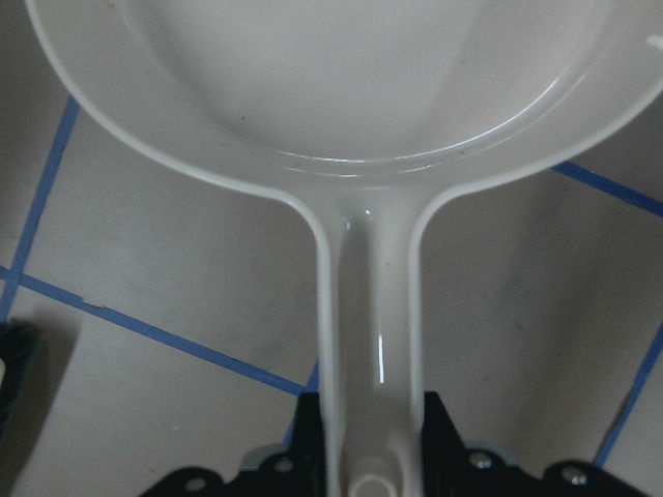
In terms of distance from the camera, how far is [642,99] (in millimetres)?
138

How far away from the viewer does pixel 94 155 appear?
354 millimetres

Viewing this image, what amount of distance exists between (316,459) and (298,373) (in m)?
0.268

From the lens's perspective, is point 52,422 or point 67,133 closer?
point 67,133

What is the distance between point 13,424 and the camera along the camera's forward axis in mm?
380

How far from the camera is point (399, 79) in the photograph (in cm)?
18.4

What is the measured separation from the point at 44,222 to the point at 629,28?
378 millimetres

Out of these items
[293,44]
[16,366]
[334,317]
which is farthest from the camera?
[16,366]

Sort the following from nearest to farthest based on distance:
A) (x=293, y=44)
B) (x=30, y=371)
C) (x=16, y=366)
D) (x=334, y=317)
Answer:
(x=334, y=317) → (x=293, y=44) → (x=16, y=366) → (x=30, y=371)

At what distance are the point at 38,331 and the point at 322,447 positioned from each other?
0.337 meters

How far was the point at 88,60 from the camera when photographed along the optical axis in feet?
0.497

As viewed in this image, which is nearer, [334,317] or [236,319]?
[334,317]

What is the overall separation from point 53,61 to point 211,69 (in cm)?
5.8

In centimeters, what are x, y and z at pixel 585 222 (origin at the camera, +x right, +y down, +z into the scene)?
(18.9, -2.1, 35.9)

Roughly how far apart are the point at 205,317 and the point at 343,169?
0.231 meters

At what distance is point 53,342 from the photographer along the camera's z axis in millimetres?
372

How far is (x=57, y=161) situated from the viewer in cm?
35.4

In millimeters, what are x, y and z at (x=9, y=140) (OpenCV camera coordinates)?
(-238, -81, 352)

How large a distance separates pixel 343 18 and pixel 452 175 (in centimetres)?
8.0

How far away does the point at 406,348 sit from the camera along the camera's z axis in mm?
133

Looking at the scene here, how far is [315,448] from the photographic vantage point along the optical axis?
115mm

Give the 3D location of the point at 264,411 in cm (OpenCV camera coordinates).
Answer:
(-5.4, 12.7, 37.8)
